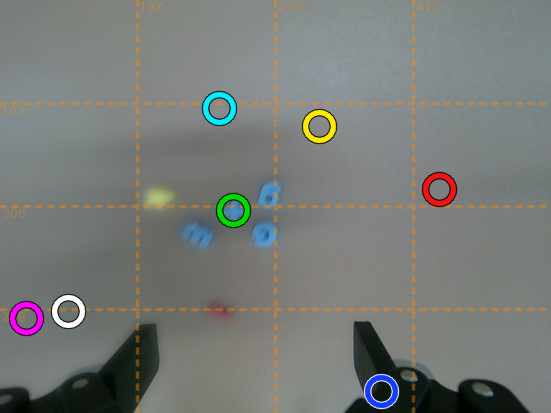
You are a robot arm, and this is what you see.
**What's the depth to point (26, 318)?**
Close to 48.0 centimetres.

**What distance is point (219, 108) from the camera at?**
That's 39.9 centimetres.

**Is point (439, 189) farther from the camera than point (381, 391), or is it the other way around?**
Point (439, 189) is further away.

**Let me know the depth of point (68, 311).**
Approximately 47.8 centimetres.

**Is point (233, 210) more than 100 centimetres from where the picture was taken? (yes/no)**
No.

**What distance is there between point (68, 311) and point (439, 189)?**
approx 54.3 centimetres

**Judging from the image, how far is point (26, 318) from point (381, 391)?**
roughly 56.1 centimetres

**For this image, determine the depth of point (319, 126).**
Roughly 40.6 centimetres from the viewpoint.

